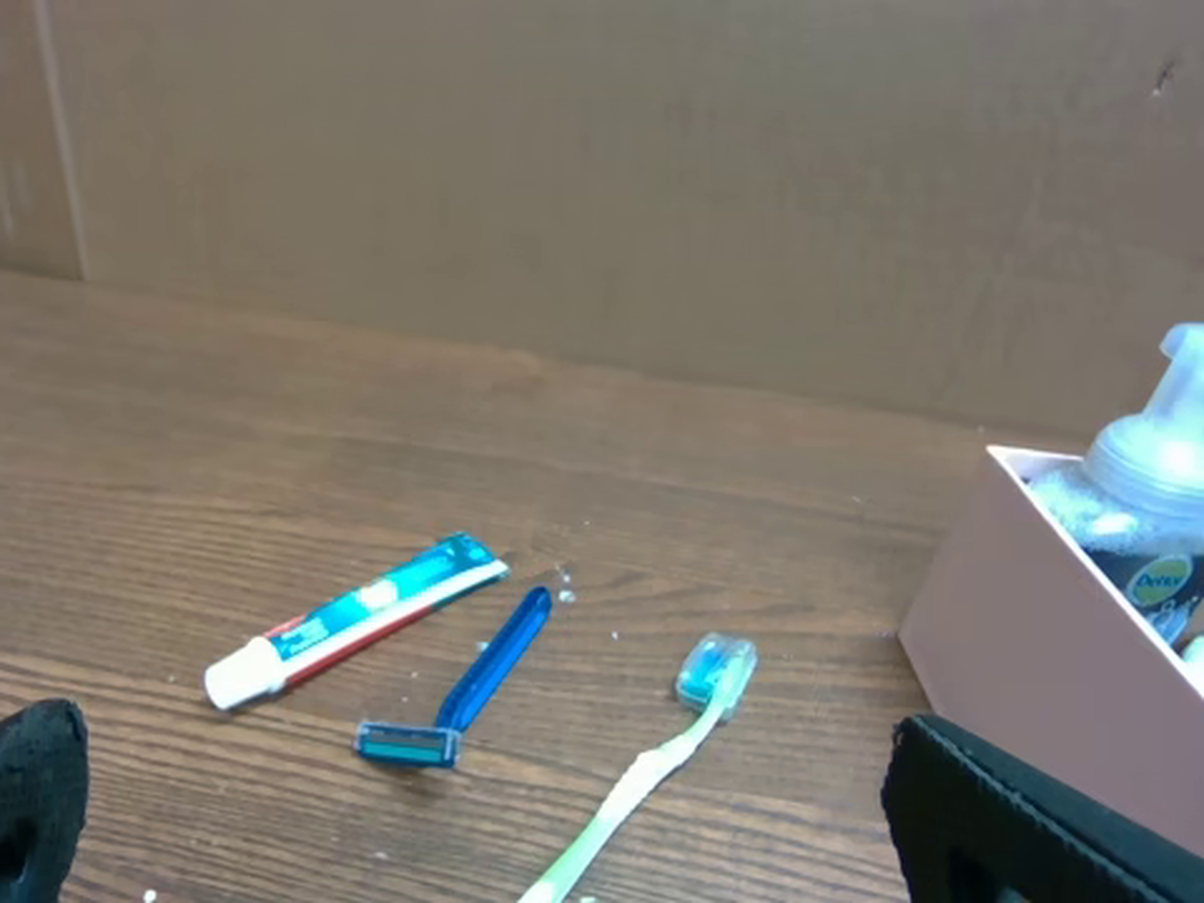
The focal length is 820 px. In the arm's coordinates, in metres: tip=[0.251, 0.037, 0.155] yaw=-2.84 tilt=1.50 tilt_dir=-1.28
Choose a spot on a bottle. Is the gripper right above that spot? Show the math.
Bottle: at (1135, 500)
Where the gripper would land: below the picture
Offset right in the picture ≈ 0.229 m
Offset up in the picture ≈ 0.168 m
Picture right, in the arm's axes = (cos(yaw), sin(yaw)) = (cos(-2.84), sin(-2.84)) = (-0.955, -0.297)
Picture up, in the arm's axes = (-sin(yaw), cos(yaw)) = (0.297, -0.955)
Move = offset right × picture right + offset up × picture up = 0.229 × (-0.955, -0.297) + 0.168 × (0.297, -0.955) = (-0.169, -0.228) m
New position = tip + move = (0.251, 0.037) + (-0.169, -0.228) = (0.082, -0.191) m
Length of the move = √((-0.169)² + (-0.228)²) = 0.284 m
Lined up (within 0.02 m)? 0.284 ≥ 0.02, so no
